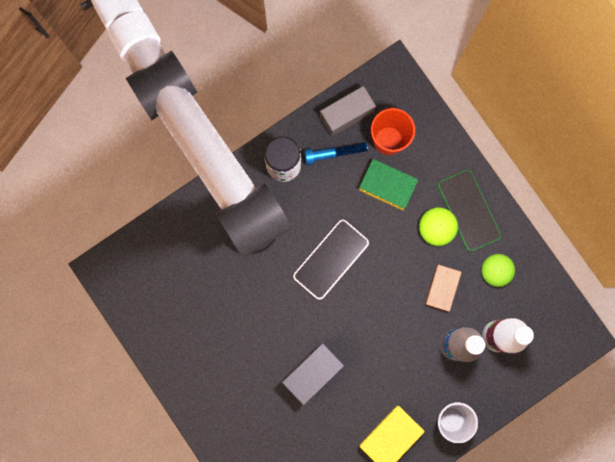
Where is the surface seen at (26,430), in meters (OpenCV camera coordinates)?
(-0.776, 0.550, 2.811)

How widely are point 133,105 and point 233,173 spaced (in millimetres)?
1513

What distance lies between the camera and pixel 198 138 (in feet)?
4.921

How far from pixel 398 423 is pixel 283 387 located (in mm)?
224

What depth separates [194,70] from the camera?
292.3 centimetres

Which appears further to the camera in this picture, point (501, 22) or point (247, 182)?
point (501, 22)

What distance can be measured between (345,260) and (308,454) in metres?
0.370

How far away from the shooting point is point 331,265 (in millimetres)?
1936

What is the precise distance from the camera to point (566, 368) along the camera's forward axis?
1925 millimetres

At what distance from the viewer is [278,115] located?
9.545 feet

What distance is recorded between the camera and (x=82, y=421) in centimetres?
281.4

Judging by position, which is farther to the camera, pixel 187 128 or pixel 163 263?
pixel 163 263

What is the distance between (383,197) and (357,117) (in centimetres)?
16.0

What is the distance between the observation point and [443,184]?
1.954 metres

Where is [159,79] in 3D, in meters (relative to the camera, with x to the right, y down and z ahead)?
(-0.222, -0.228, 1.535)

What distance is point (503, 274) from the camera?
6.194ft

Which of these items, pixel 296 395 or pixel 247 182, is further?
pixel 296 395
